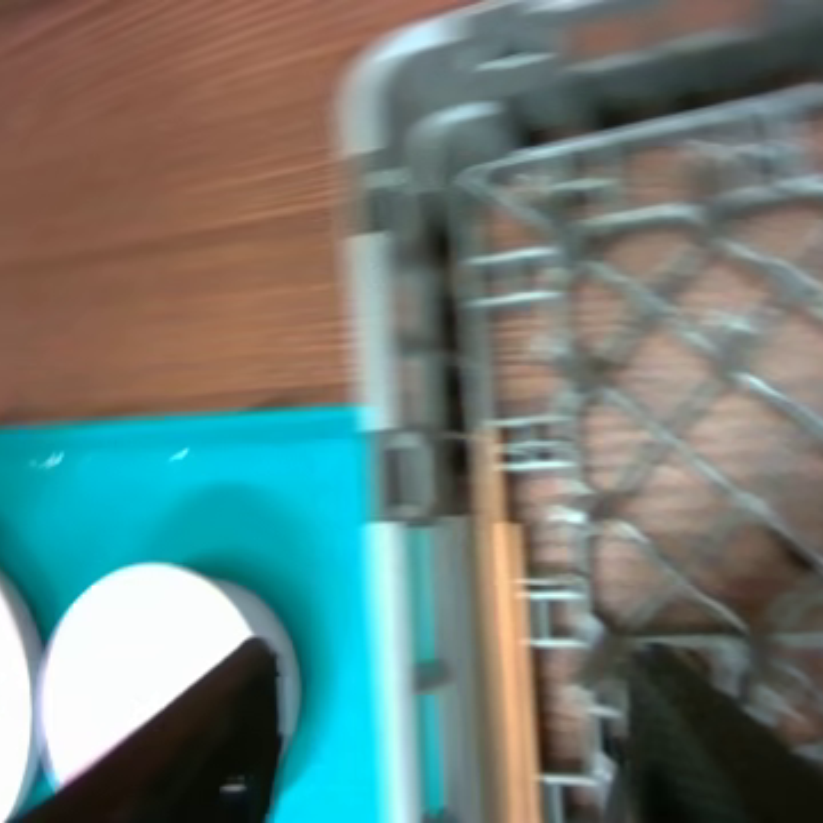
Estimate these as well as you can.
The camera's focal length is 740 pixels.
> What's the approach-axis offset to the thin wooden chopstick at [504, 652] from the fingertips? A rough figure will do. Use a full sentence.
The remaining forward travel before the fingers are even with the thin wooden chopstick at [504, 652] is 6 inches.
> Should the hand be moved left or right to match up with the thin wooden chopstick at [504, 652]? Use a full sentence.
Aligning the TCP with the thin wooden chopstick at [504, 652] requires a shift to the right.
